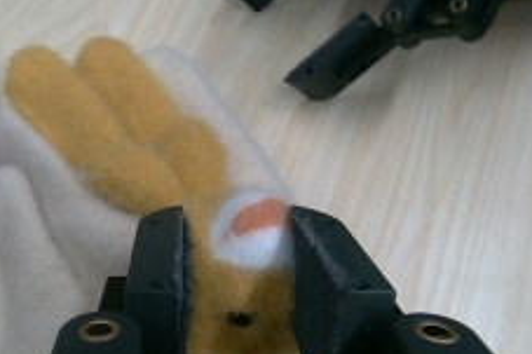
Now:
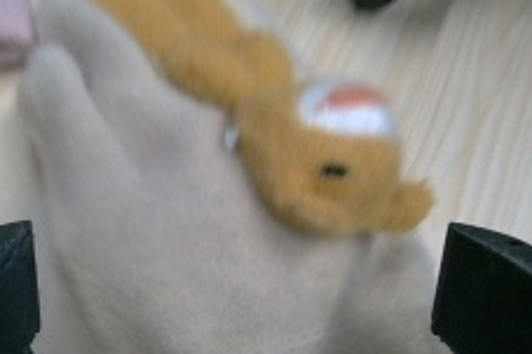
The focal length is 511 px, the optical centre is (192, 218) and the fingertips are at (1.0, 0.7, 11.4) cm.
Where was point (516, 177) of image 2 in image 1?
[472, 260]
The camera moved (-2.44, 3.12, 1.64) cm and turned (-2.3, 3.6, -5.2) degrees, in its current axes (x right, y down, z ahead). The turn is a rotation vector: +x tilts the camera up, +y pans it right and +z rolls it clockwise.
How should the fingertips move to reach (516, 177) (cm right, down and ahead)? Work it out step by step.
Same point in image 1: (472, 260)
Lens distortion: small
With the camera's turn undone = (472, 260) rotated by (2.3, -3.6, 5.2) degrees = (427, 261)
Parallax in x = 427 - 516 = -89 px
Pixels from centre = 427 - 192 = 235 px
Depth = (focal length · move right - pixels from centre · move ahead) / parallax = (511 · (-2.44) - 235 · 1.64) / (-89) = (-1246.84 - 385.4) / (-89) = -1632.24 / (-89) = 18.3 cm
Right of the camera = (x - centre x) · depth / focal length = (516 - 192) · 18.3 / 511 = 11.6 cm
Down from the camera = (y - centre y) · depth / focal length = (177 - 218) · 18.3 / 511 = -1.5 cm
Offset = (right, down, depth) - fingertips = (11.6, -1.5, 18.3) - (1.0, 0.7, 11.4) = (10.6, -2.2, 6.9) cm
Would closing now pinch that exact spot? no
